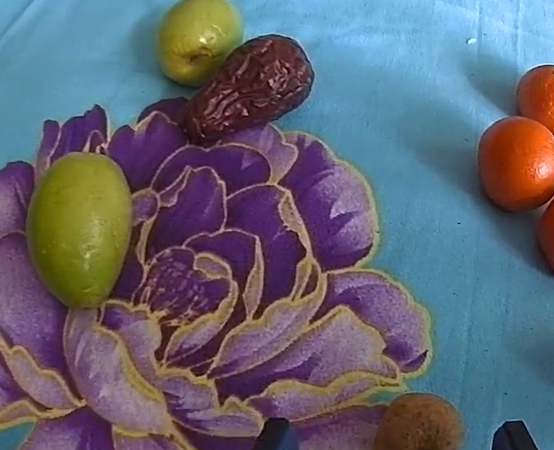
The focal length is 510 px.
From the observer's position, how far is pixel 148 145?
19.4 centimetres

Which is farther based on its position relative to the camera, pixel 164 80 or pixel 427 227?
pixel 164 80

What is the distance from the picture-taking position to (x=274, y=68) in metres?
0.18

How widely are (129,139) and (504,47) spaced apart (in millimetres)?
188

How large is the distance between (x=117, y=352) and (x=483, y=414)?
0.12m

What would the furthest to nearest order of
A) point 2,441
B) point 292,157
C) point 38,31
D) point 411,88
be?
point 38,31 → point 411,88 → point 292,157 → point 2,441

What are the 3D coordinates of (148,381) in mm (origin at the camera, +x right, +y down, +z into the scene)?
(-40, 46, 145)

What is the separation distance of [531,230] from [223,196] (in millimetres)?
114

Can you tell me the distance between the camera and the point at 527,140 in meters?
0.16

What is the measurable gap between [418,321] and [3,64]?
9.33 inches

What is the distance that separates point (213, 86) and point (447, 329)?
120 mm

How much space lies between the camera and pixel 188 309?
158 millimetres

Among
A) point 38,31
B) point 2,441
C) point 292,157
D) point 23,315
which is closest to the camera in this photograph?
point 2,441

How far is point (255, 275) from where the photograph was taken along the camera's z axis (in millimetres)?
163

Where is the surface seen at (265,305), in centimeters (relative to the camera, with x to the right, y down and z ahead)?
(-0.4, 2.5, 15.7)

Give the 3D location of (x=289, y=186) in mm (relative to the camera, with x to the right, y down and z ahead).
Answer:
(4, -14, 179)

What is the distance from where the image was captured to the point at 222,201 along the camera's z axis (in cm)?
17.6

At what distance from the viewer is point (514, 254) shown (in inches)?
6.50

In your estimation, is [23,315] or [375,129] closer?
[23,315]

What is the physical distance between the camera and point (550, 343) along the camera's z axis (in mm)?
147

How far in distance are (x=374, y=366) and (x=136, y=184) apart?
0.355 feet

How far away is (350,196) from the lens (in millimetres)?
178

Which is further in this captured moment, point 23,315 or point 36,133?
point 36,133
